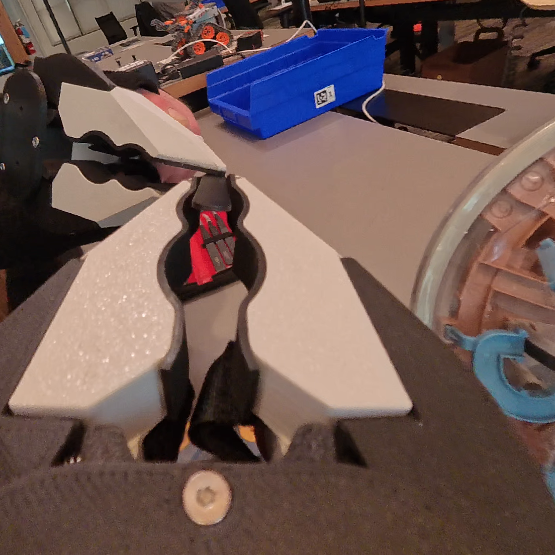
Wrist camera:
Query: Please report how much more distance separates the camera from the red tool kit located at (206,258) than from point (282,417). [inches]
Result: Around 14.8 inches
Query: Is the blue bin located at (294,80) located more distant from the camera compared to the grey table located at (356,169)? Write 1 for yes and 0 for no.
Result: 1
Query: Is point (439,162) further back in the scene than point (281,212)? Write 1 for yes and 0 for no.
Result: 1
